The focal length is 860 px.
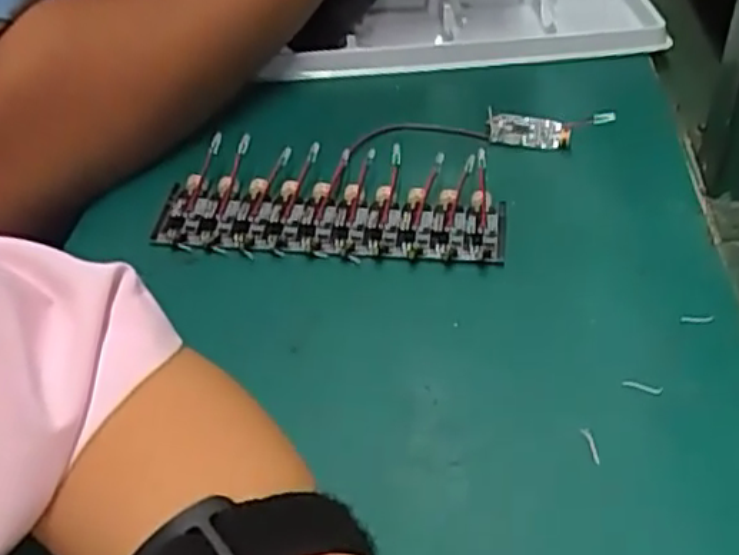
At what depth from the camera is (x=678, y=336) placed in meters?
0.350

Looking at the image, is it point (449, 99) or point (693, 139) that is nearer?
point (693, 139)

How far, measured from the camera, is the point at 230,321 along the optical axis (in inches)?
14.80

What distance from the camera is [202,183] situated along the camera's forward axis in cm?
43.5

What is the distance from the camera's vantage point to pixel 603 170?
17.24 inches

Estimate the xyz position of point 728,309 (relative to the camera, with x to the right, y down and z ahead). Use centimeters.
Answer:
(15.8, 1.4, 36.5)

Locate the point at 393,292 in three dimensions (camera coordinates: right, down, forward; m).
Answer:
(0.011, 0.007, 0.387)

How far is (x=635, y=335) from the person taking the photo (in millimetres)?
351

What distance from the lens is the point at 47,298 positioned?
10.47 inches

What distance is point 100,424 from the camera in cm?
24.4

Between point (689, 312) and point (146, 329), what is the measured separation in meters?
0.225

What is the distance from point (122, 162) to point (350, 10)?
16.1 centimetres

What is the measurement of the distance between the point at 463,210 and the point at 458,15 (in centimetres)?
24.2

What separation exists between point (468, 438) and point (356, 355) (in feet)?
0.198

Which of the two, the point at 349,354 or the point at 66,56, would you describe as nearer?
the point at 349,354

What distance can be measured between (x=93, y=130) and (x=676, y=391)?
297mm

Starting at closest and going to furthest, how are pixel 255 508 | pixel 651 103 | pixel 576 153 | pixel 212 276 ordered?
pixel 255 508 < pixel 212 276 < pixel 576 153 < pixel 651 103

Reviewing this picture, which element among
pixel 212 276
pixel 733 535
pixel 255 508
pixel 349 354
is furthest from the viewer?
pixel 212 276

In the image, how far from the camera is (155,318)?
267 mm

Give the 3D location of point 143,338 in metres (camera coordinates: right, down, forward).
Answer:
(-0.065, 0.017, 0.260)

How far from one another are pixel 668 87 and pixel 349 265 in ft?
0.824

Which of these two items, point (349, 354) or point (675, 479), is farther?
point (349, 354)

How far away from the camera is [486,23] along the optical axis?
0.607 metres
